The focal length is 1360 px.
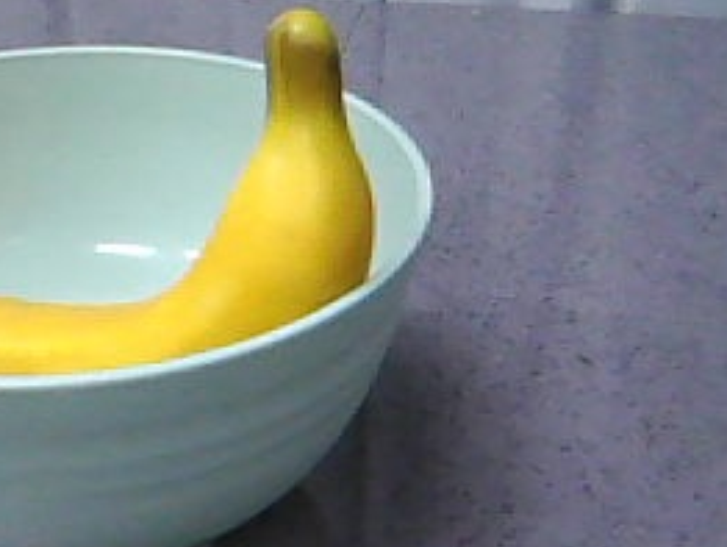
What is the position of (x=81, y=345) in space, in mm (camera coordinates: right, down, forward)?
(-73, 19, 349)

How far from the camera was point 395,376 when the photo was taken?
45.6 cm

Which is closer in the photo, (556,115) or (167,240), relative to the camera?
(167,240)

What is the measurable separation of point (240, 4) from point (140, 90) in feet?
1.168

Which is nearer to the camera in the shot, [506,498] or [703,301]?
[506,498]

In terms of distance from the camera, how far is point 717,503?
406 millimetres

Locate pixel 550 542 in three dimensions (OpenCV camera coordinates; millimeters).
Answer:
(51, 74, 386)

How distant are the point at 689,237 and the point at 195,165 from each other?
209 millimetres

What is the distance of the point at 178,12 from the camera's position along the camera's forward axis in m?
0.774

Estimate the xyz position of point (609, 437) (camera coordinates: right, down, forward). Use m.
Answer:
(0.074, 0.050, 0.432)

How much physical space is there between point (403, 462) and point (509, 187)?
20.2 centimetres

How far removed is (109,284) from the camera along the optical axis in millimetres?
447

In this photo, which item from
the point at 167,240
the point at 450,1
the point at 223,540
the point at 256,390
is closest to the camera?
the point at 256,390

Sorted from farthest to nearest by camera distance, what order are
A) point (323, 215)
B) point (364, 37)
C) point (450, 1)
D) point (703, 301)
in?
point (450, 1) > point (364, 37) > point (703, 301) > point (323, 215)

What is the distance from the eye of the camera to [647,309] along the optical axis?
502mm

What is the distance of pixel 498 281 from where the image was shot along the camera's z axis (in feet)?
1.694

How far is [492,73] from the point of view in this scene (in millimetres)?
699

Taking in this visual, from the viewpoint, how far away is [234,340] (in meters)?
0.328

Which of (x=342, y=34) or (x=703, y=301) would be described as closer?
(x=703, y=301)

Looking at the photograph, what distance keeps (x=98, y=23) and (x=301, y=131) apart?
45.5cm

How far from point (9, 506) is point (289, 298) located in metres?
0.082

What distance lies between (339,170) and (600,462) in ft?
0.468

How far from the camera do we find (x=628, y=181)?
0.595 m
